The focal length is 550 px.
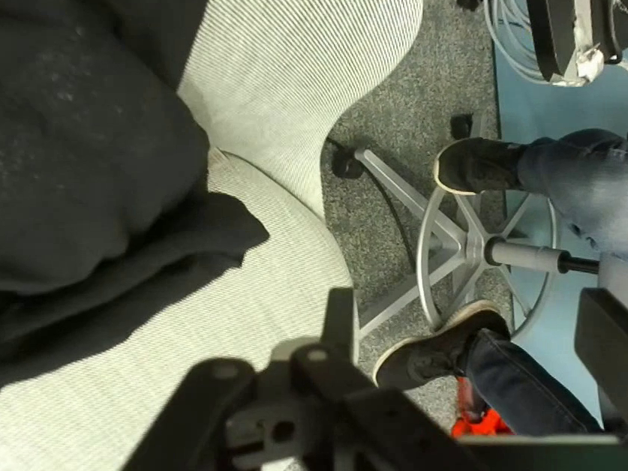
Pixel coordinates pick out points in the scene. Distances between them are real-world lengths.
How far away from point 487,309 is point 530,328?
0.27 metres

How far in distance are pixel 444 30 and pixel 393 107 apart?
26.6cm

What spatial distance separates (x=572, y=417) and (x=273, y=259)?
0.56 metres

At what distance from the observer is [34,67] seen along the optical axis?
0.26 meters

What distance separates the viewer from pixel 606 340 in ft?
0.45

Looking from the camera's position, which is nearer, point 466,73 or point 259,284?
point 259,284

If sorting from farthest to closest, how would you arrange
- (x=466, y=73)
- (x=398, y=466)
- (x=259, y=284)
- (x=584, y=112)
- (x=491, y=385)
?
1. (x=466, y=73)
2. (x=584, y=112)
3. (x=491, y=385)
4. (x=259, y=284)
5. (x=398, y=466)

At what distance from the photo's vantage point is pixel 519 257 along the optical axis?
1.16 m

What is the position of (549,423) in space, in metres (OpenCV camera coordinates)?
(0.379, 0.303, 0.852)

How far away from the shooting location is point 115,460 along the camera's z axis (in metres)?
0.57

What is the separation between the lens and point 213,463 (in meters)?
0.09

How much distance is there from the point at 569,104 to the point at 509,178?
442 mm

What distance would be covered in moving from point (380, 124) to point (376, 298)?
42.6 cm

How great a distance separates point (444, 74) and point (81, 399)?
46.49 inches

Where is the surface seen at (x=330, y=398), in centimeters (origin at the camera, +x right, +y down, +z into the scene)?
(0.3, 3.0, 10.1)

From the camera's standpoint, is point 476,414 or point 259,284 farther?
point 476,414

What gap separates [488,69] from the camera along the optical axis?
59.32 inches

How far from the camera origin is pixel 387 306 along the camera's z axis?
1.31m

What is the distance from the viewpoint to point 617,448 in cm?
9.0

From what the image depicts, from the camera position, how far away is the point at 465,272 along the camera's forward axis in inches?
50.24

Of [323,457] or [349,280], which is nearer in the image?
[323,457]

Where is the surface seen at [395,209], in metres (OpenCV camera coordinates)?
(0.205, -0.065, 1.370)

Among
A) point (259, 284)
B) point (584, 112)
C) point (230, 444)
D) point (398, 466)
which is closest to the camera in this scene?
point (398, 466)
